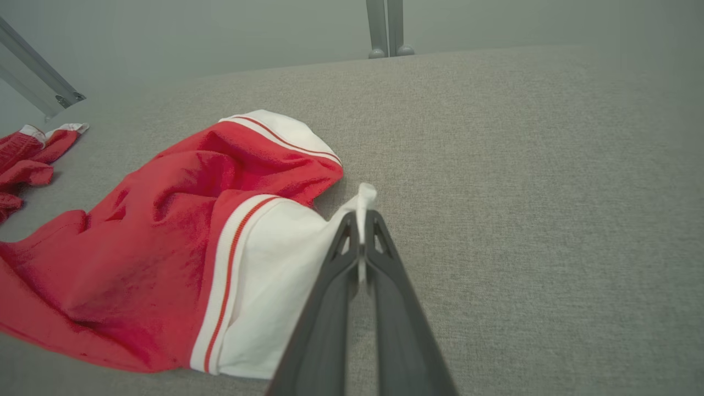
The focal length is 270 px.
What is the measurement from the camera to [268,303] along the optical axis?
13.1 centimetres

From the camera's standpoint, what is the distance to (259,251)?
0.461 feet

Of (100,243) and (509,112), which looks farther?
(509,112)

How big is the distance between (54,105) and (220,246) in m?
1.088

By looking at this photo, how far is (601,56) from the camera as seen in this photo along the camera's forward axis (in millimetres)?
296

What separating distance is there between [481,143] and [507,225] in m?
0.081

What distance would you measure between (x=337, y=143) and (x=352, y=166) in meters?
0.035

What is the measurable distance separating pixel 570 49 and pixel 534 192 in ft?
0.772

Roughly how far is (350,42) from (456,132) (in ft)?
1.626

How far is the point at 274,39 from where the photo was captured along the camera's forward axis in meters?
0.641

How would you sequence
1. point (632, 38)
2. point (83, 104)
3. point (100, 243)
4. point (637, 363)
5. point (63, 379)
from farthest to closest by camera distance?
point (632, 38), point (83, 104), point (63, 379), point (100, 243), point (637, 363)

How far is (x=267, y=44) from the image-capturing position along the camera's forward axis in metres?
0.654

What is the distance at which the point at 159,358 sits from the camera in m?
0.162

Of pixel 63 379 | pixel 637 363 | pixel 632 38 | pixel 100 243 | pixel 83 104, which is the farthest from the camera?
pixel 632 38

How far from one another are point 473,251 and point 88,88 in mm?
1193

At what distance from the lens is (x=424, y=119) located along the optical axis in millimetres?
265

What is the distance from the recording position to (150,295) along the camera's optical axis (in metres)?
0.160

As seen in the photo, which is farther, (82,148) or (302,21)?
(302,21)

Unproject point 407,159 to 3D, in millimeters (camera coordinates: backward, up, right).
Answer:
(-239, 33, 50)

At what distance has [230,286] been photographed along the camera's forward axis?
142mm

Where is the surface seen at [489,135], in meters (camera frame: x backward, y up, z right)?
(-0.241, 0.055, 0.123)

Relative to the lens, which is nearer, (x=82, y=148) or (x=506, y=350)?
(x=506, y=350)

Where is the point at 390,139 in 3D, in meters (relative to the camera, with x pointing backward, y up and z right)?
(-0.256, 0.053, 0.037)
